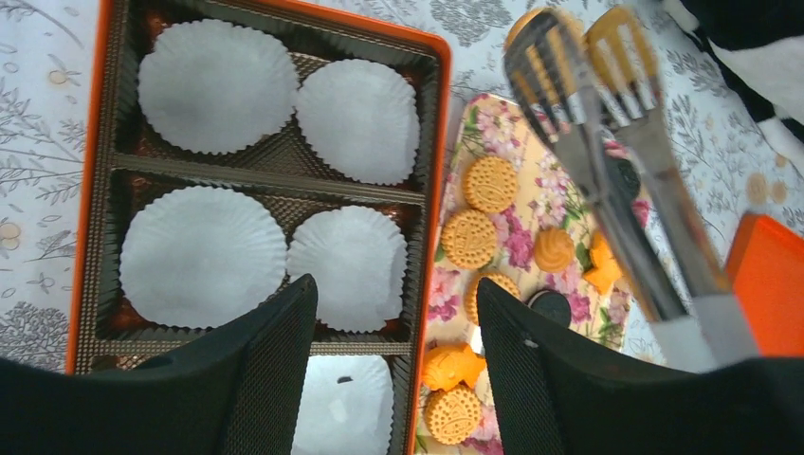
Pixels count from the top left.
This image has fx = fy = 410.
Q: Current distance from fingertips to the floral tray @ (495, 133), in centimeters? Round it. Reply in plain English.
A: 24 centimetres in a straight line.
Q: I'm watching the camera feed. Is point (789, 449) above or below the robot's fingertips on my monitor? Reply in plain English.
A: In the photo, point (789, 449) is below the robot's fingertips.
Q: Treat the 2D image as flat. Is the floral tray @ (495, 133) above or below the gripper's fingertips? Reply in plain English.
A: The floral tray @ (495, 133) appears above the gripper's fingertips in the 2D image.
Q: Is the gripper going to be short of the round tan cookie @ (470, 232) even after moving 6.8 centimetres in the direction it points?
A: Yes.
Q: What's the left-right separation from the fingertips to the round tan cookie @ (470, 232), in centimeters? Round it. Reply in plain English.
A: Around 6 centimetres right.
